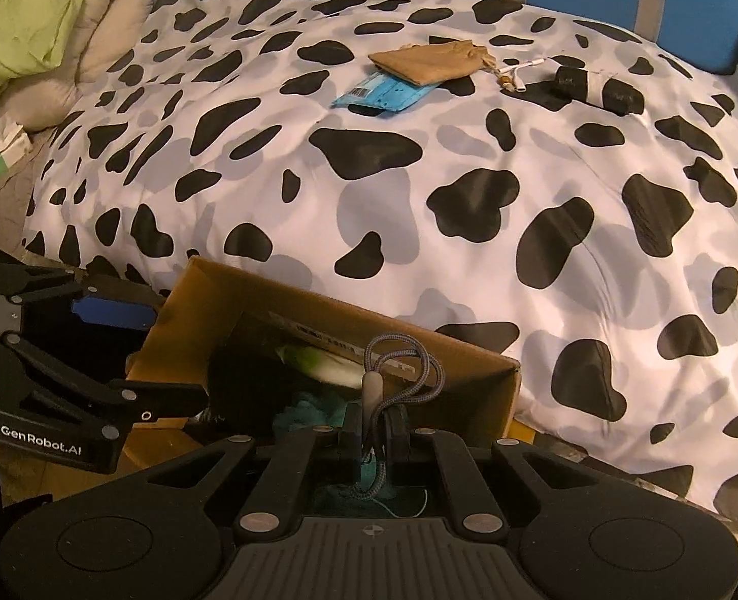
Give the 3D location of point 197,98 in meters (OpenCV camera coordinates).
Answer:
(-0.239, -0.284, 0.441)

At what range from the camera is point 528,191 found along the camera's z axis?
26.5 centimetres

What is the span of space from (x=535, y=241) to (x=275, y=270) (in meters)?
0.203

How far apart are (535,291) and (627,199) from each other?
0.385 ft

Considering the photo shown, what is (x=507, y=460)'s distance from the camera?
0.077m

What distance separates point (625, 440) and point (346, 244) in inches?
10.68

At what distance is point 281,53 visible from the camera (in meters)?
0.434

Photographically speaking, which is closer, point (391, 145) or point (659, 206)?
point (659, 206)

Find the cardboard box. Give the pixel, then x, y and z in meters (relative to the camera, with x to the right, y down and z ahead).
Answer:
(326, 325), at (-0.030, 0.018, 0.268)

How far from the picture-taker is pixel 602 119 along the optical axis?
0.292 m

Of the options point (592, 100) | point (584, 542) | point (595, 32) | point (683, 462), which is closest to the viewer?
point (584, 542)

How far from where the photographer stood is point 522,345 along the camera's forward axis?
9.88 inches

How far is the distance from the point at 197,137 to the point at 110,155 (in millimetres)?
173

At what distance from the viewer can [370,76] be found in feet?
1.206

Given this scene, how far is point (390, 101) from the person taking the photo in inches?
13.07

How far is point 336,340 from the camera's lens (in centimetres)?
28.3

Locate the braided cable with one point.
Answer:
(425, 365)

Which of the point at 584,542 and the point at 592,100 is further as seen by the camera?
the point at 592,100

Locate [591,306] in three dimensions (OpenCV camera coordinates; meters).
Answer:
(0.153, 0.003, 0.230)
